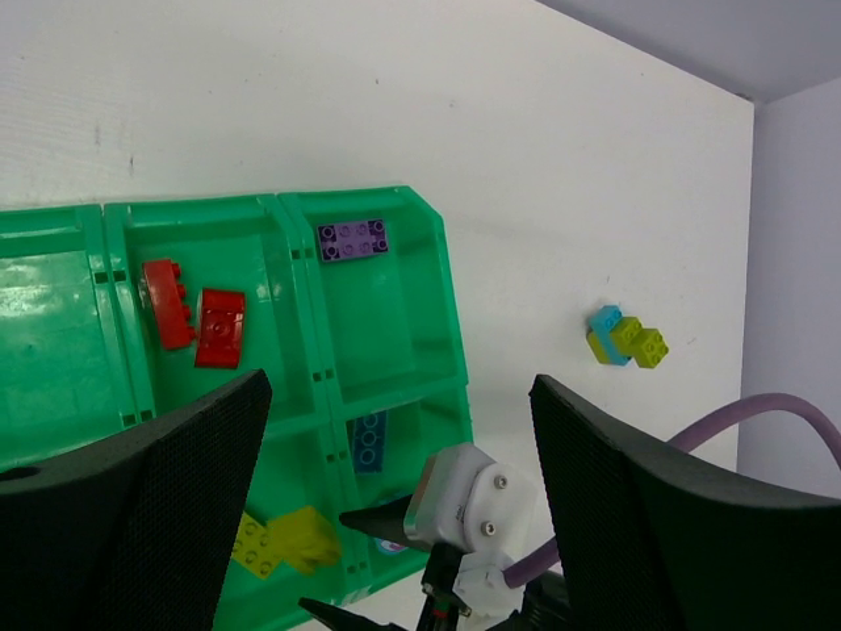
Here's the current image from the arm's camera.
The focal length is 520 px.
Operator: how far forward along the tool axis is the blue lego @ (369, 427) relative to the finger tips
Answer in mm. Roughly is fine. Use a full sentence.
Robot: The approach depth from the fingertips to the blue lego @ (369, 427) is about 134 mm.
Operator: Identify whether the blue lego @ (369, 427) is left or right of the gripper in the image. Use a full sentence.
Robot: Relative to my fingers, the blue lego @ (369, 427) is on my left.
Operator: Robot, is the purple brick under 140 mm from your finger tips?
Robot: No
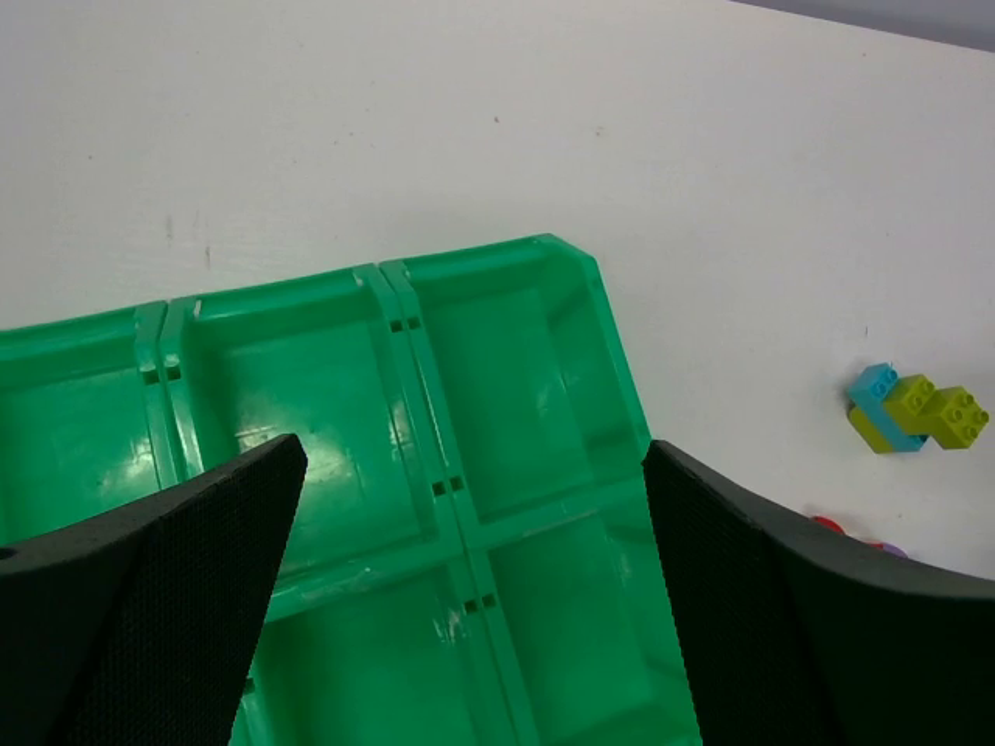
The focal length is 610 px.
Operator: how far forward along the tool axis is the bright green tray @ (471, 594) relative to the finger tips
Answer in mm. Roughly is fine. Use a full sentence.
Robot: The approach depth from the fingertips to the bright green tray @ (471, 594) is about 32 mm.
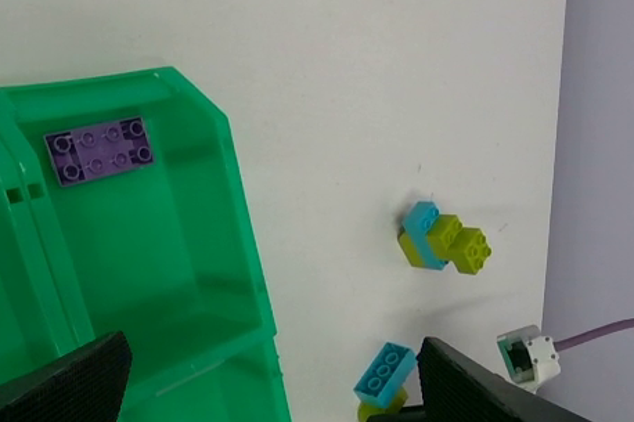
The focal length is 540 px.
Operator: how far forward along the tool axis is the purple brick @ (115, 147) relative to the finger tips
Answer in mm. Roughly is fine. Use a full sentence.
Robot: The approach depth from the fingertips to the purple brick @ (115, 147) is about 195 mm.
